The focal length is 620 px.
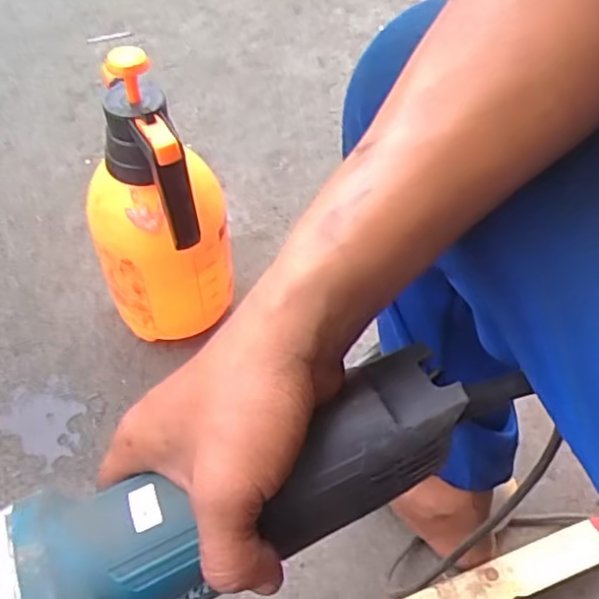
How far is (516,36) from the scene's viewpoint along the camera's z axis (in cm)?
23.5

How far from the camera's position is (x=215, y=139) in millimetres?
879

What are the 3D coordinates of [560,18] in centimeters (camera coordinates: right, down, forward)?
(9.6, -10.4, 23.1)

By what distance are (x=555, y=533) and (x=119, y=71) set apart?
563 mm

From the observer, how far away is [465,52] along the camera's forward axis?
0.240 meters

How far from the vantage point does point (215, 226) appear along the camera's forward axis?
24.01 inches

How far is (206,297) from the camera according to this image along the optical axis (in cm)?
66.0

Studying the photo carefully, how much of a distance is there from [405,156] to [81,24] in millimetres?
966

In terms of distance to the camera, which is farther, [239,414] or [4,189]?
[4,189]

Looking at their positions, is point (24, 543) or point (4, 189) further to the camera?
point (4, 189)

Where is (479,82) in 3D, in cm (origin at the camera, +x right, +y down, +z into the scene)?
(6.8, -8.2, 23.7)

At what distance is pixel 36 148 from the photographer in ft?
2.824

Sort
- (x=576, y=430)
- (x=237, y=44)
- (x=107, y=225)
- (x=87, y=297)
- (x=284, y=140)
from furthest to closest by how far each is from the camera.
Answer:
(x=237, y=44)
(x=284, y=140)
(x=87, y=297)
(x=107, y=225)
(x=576, y=430)

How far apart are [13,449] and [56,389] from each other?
0.239 feet

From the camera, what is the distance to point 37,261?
757 millimetres

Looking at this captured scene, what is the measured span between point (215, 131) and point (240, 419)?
720 millimetres

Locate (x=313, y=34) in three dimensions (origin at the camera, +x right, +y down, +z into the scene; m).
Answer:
(0.025, -0.454, 1.071)

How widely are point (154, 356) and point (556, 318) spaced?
19.18 inches

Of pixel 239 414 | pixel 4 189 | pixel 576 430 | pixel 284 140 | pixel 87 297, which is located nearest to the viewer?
pixel 239 414

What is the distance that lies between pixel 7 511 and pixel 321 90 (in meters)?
0.845

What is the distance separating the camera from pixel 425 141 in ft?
0.782

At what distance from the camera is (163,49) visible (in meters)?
1.032
